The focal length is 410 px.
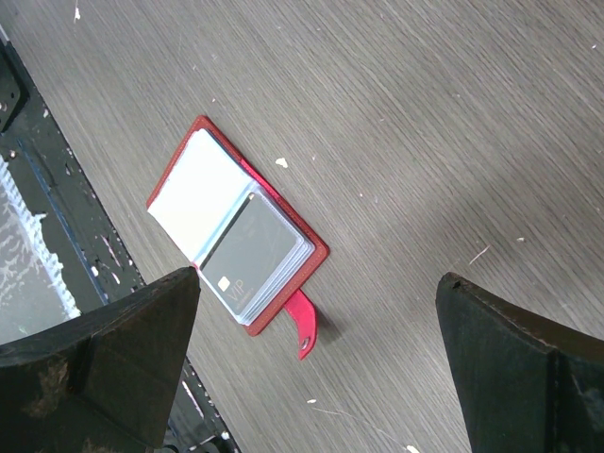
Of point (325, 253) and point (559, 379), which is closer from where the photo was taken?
point (559, 379)

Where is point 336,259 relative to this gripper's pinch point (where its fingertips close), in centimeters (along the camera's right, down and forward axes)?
(2.0, 0.4, 14.3)

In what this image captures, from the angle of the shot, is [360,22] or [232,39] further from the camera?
[232,39]

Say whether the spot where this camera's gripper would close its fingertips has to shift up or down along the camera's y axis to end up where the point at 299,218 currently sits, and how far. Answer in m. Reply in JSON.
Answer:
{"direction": "up", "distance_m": 0.026}

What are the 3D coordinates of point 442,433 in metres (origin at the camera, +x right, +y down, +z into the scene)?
(0.094, 0.138, 0.264)

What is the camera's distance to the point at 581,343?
3.12 inches

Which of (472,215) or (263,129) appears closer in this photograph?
(472,215)

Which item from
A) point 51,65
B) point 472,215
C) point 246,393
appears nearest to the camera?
point 472,215

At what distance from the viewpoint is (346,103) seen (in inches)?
10.96

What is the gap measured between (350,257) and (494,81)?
0.467ft

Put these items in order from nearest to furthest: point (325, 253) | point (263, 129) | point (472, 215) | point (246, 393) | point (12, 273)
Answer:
point (472, 215), point (325, 253), point (263, 129), point (246, 393), point (12, 273)

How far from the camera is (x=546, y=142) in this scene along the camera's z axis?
220 mm

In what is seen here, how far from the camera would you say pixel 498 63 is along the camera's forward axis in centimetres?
22.9

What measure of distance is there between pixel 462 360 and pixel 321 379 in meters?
0.206

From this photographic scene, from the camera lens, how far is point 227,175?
12.75 inches

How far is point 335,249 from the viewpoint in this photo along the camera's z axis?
0.958ft

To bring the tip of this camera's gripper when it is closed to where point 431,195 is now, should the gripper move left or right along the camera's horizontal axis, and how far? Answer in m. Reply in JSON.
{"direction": "right", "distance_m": 0.077}

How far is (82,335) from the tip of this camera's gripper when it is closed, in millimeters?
80

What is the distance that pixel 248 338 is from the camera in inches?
13.38

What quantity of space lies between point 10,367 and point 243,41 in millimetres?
300

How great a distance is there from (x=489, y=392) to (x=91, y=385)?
92 mm

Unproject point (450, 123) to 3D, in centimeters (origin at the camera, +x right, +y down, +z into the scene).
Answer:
(9.1, -6.3, 24.5)

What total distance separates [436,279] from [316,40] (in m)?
0.183

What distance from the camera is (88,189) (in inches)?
16.82

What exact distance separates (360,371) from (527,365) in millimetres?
222

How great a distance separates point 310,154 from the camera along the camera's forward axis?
11.65 inches

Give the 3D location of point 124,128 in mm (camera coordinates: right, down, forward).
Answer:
(-166, -92, 392)
